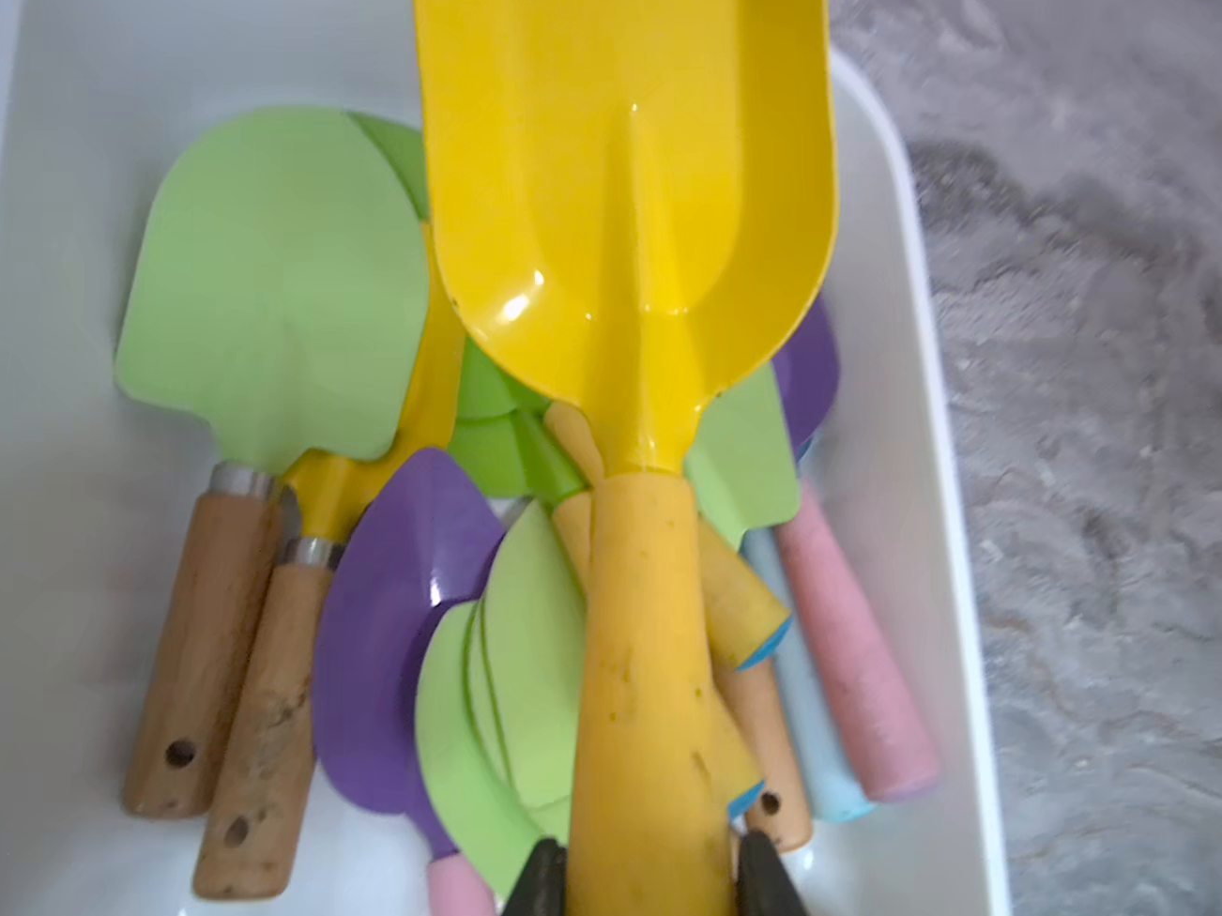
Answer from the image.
1. Can you estimate how wide the pink handle near <883, 731> actually is? A rough figure will do. Say it as you would aloud.
one inch
2. Q: distance between the wood handle near <232, 535> and the pink handle near <883, 731>? A rough figure will do. Say it as you would aloud.
eight inches
3. For this image, determine the depth of the pink handle near <883, 731>. A rough figure will do. Say it as you would aloud.
seven inches
4. I'd like the distance from the camera to the yellow shovel near <620, 62>. A rough figure will do. Say it as you would aloud.
five inches
